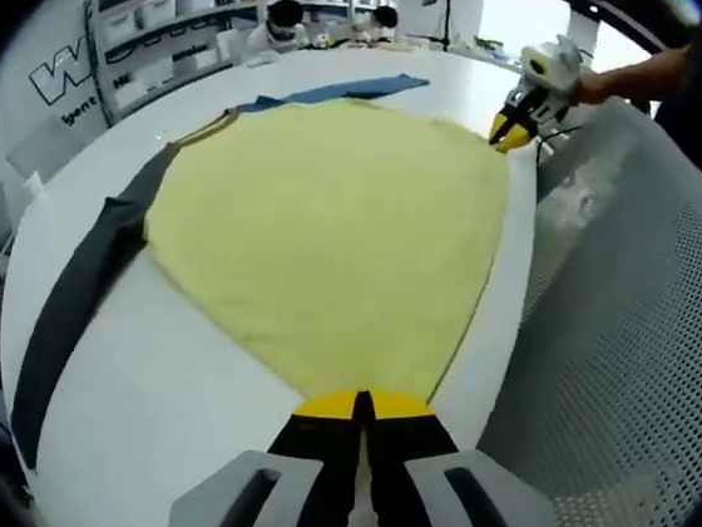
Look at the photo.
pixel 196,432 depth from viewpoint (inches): 4.0
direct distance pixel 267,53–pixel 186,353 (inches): 45.3
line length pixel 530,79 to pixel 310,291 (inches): 15.2
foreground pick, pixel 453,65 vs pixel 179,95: pixel 179,95
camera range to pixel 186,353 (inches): 5.1
